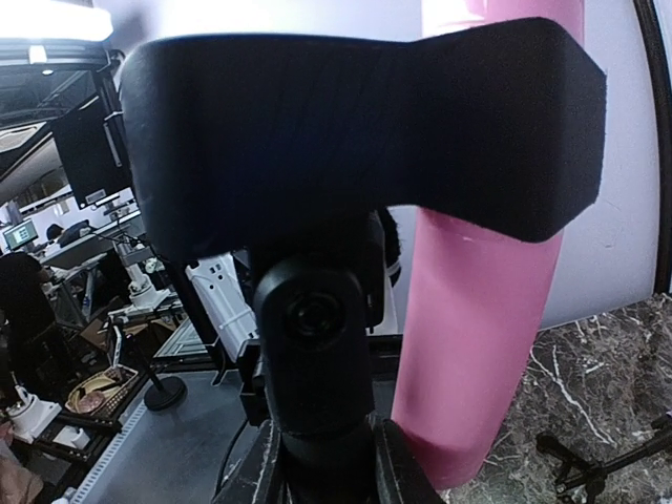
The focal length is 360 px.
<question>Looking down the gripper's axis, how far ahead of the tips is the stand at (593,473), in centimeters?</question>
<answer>About 6.6 centimeters.</answer>
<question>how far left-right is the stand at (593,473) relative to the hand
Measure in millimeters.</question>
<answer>Right by 272 millimeters.</answer>
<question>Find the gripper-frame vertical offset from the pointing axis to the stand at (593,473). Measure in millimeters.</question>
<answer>Down by 222 millimeters.</answer>
